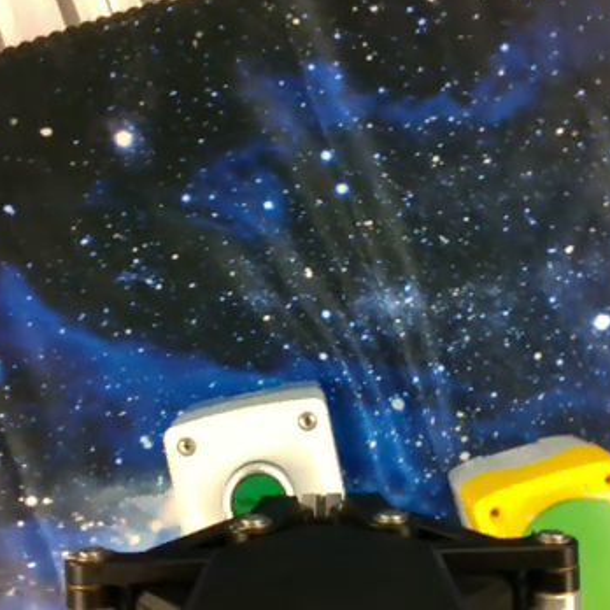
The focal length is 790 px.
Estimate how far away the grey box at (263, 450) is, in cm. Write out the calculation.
Real size ≈ 7.4 cm
Edge pixels: (168, 475), (332, 432)
Size in pixels = √((332 − 168)² + (475 − 432)²) = 170 px
Distance = focal length × real size ÷ size in pixels = 790 × 7.4 ÷ 170 = 34.4 cm
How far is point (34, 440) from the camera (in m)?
0.409
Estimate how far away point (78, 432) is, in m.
0.409
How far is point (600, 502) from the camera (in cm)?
32.1
